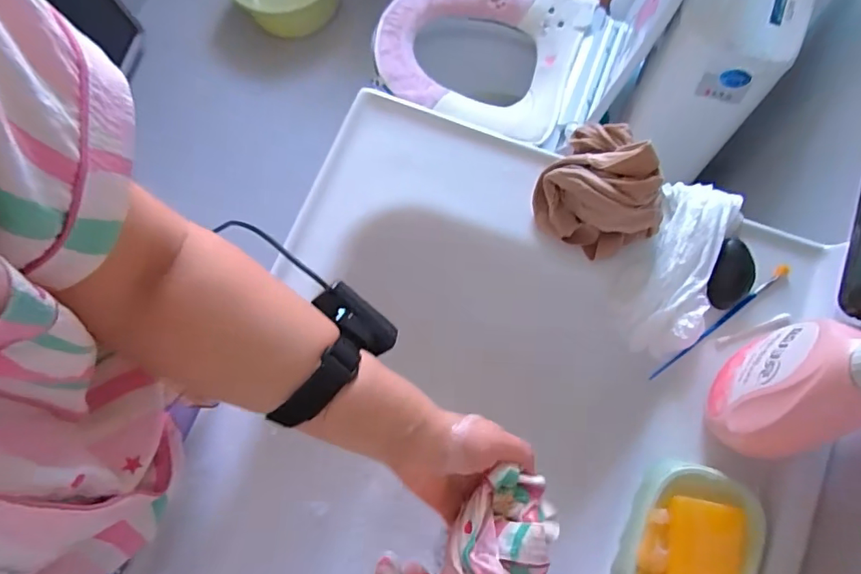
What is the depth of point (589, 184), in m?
0.387
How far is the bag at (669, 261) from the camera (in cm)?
44.8
